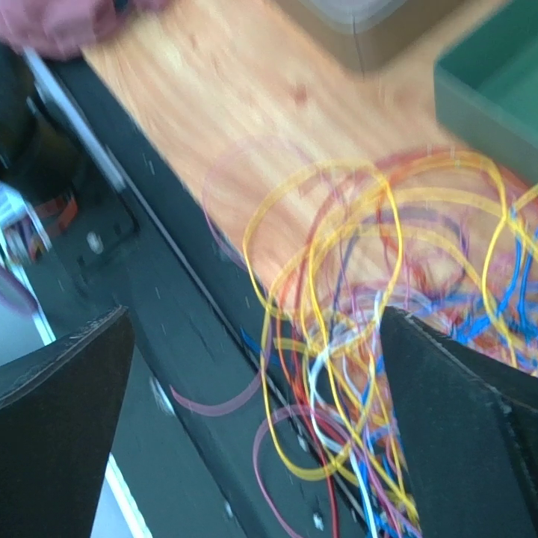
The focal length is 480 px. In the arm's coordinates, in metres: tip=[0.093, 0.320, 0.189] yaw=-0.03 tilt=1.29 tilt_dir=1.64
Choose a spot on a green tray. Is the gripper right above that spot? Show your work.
Green tray: pixel (516, 75)
Spot straight below the gripper: (348, 393)
Offset right in the image: about 0.130 m
Offset up in the image: about 0.200 m
Image right, in the arm's axes = (cos(yaw), sin(yaw)) = (cos(-0.03), sin(-0.03)) = (1.000, -0.030)
Image up, in the arm's axes = (-sin(yaw), cos(yaw)) = (0.030, 1.000)
Move = offset right * image right + offset up * image up = 0.130 * (1.000, -0.030) + 0.200 * (0.030, 1.000) = (0.136, 0.196) m
Target = tip + move = (0.093, 0.320) + (0.136, 0.196) = (0.229, 0.516) m
Distance to move = sqrt(0.136^2 + 0.196^2) = 0.239 m
Lined up (within 0.02 m)? 0.239 >= 0.02, so no
